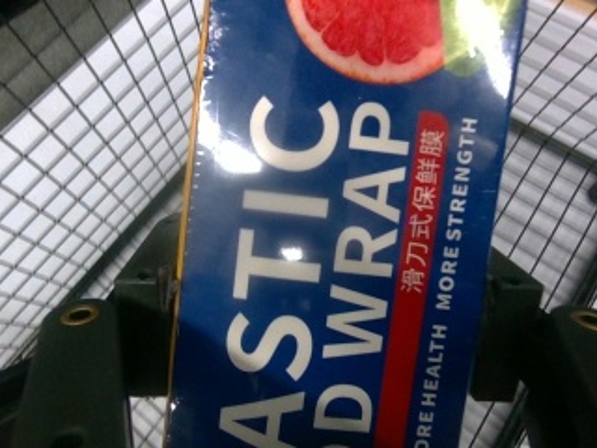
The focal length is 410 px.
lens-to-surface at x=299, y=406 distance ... 2.4 inches
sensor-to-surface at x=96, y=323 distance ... 2.3 inches
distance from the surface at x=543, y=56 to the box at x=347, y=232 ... 10.1 inches
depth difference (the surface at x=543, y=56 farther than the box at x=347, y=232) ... 7.6 inches
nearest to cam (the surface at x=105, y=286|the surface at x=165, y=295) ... the surface at x=165, y=295
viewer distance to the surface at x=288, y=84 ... 2.2 inches
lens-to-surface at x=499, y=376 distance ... 2.7 inches
